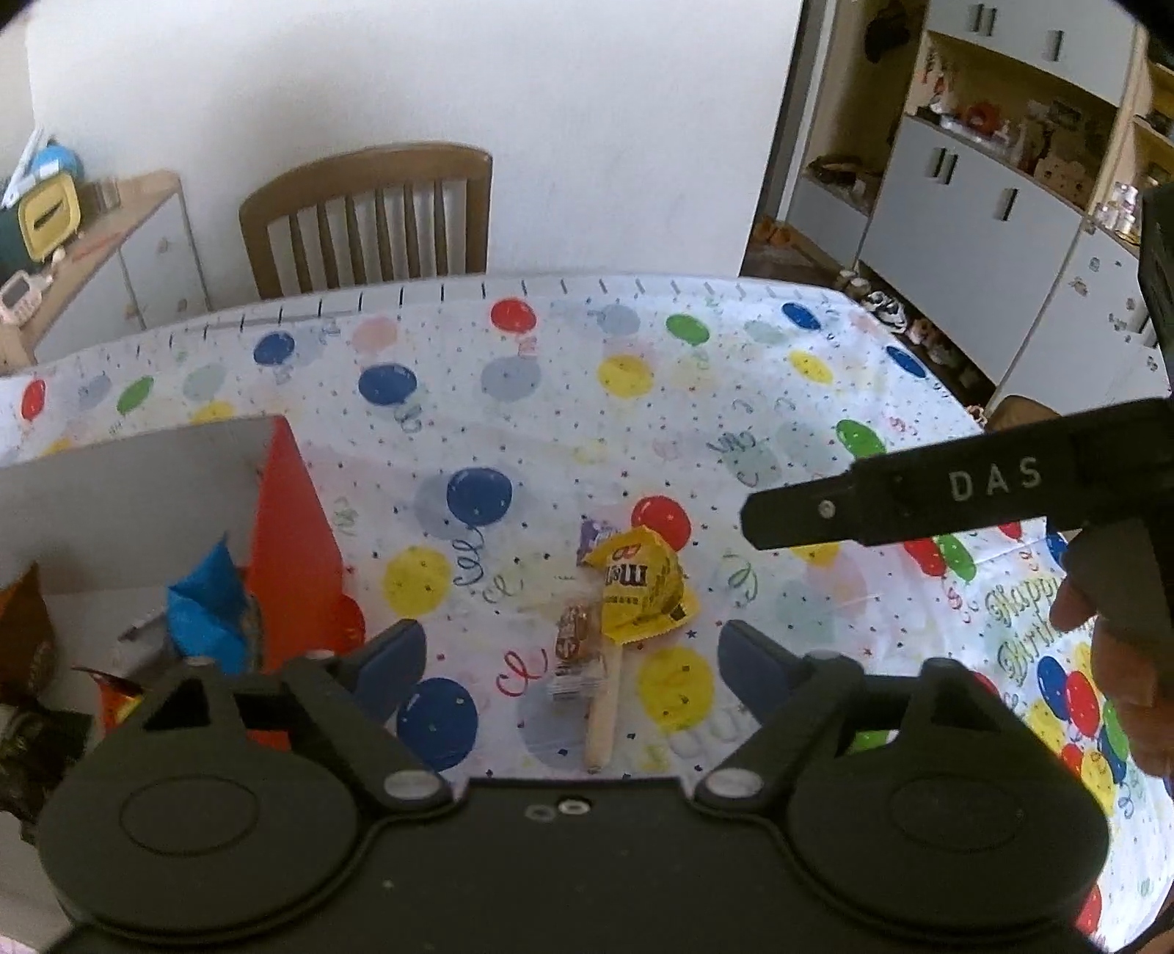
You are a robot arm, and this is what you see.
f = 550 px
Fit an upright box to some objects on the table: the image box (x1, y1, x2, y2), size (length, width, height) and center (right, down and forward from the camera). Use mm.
yellow candy packet: [584, 526, 699, 645], [58, 42, 40], [25, 57, 253] mm

